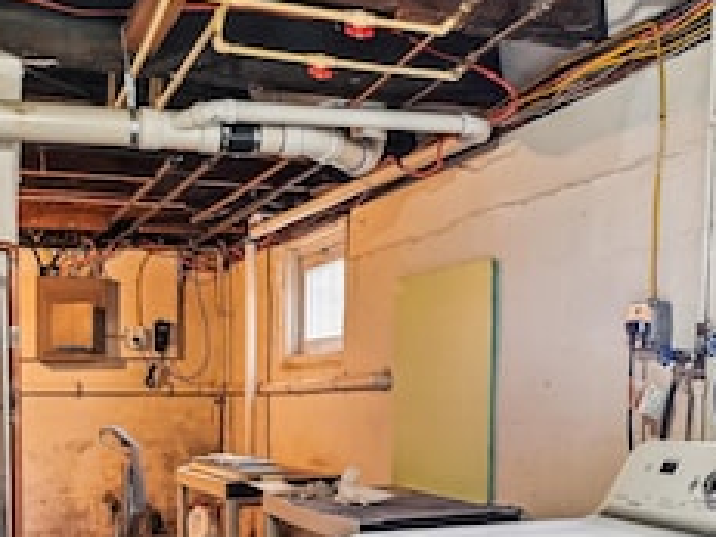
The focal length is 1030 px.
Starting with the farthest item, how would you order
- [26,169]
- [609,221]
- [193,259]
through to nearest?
[193,259], [26,169], [609,221]

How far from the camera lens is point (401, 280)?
3720 millimetres

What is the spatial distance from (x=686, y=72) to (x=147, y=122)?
1459 millimetres

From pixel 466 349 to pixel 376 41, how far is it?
3.12ft

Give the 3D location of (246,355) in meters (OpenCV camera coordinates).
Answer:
(-0.60, 0.49, 5.74)

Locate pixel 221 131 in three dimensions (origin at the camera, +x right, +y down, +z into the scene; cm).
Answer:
(-37, -37, 304)

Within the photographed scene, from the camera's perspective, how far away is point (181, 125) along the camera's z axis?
3.00 m

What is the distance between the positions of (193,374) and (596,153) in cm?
399

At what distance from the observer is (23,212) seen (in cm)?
555

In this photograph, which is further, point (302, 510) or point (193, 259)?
point (193, 259)

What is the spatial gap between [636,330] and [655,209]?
306 mm

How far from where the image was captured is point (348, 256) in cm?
435

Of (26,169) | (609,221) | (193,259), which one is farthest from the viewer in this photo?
(193,259)

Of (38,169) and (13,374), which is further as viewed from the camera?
(38,169)

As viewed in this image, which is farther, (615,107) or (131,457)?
(131,457)

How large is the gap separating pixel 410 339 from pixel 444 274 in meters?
0.33

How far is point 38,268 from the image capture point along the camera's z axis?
19.9 ft

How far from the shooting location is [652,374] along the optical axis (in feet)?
7.64

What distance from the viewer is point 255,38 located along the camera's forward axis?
9.97ft

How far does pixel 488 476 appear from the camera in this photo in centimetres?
305

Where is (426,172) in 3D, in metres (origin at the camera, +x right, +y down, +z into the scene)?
(0.25, -0.32, 3.60)

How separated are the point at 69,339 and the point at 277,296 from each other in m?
1.28

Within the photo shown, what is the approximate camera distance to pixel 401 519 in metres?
2.60
